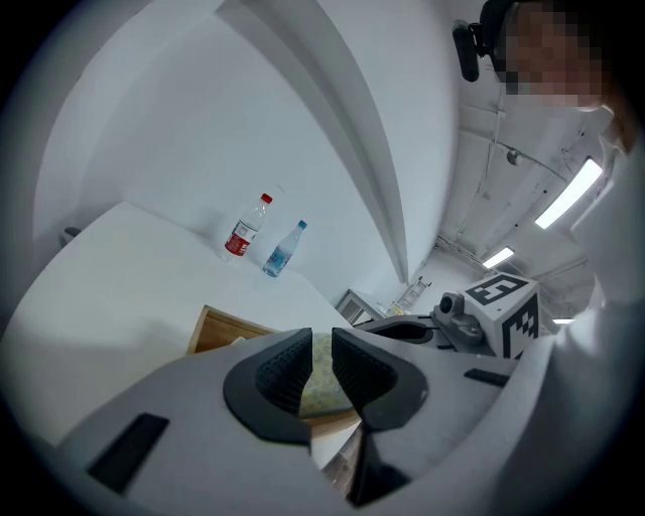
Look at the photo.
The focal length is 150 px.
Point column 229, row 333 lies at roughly 148 millimeters from the camera.
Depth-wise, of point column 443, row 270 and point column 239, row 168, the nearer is point column 239, row 168.
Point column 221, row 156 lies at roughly 346 millimeters from the camera.
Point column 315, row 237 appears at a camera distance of 787 millimeters.
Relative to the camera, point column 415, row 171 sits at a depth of 807 millimeters.
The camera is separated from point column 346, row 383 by 81 millimeters.
